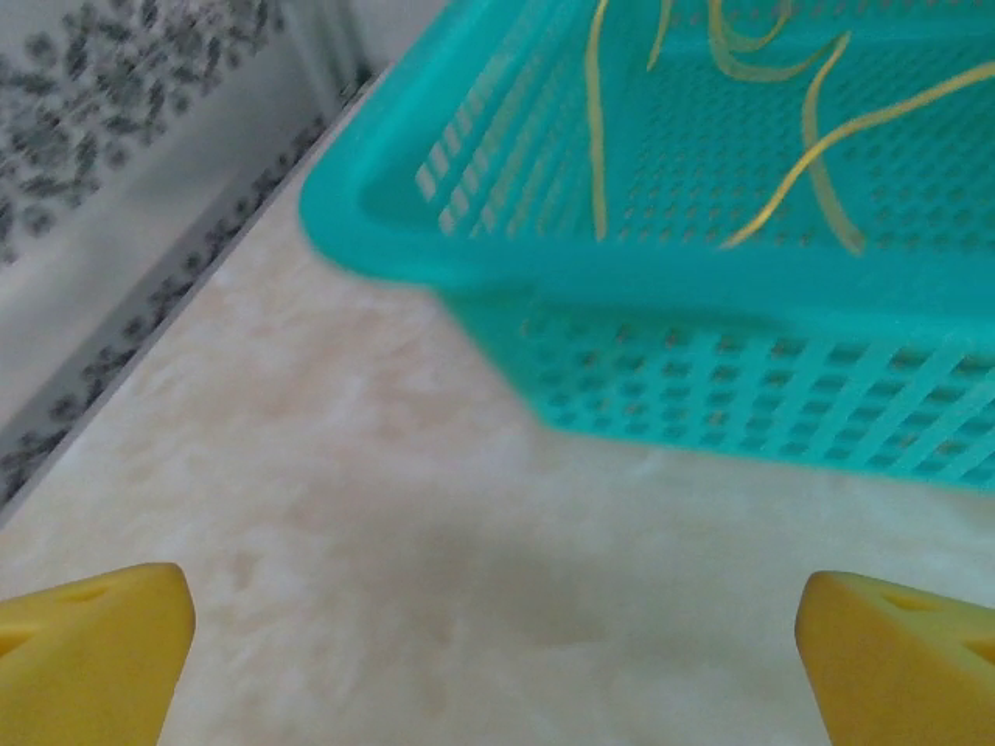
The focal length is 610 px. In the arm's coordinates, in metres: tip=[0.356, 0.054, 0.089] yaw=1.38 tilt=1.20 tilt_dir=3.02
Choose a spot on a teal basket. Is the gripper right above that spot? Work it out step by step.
Teal basket: at (886, 384)
Where the gripper would land: (544, 726)
Error right in the image ≈ 0.081 m
Error up in the image ≈ 0.046 m
Image right, in the arm's axes = (cos(yaw), sin(yaw)) = (cos(1.38), sin(1.38)) = (0.190, 0.982)
Image up, in the arm's axes = (-sin(yaw), cos(yaw)) = (-0.982, 0.190)
Move = error right × image right + error up × image up = 0.081 × (0.190, 0.982) + 0.046 × (-0.982, 0.190) = (-0.030, 0.088) m
Goal = tip + move = (0.356, 0.054) + (-0.030, 0.088) = (0.326, 0.142) m
Length of the move = √((-0.030)² + 0.088²) = 0.093 m
Lined up (within 0.02 m)? 0.093 ≥ 0.02, so no
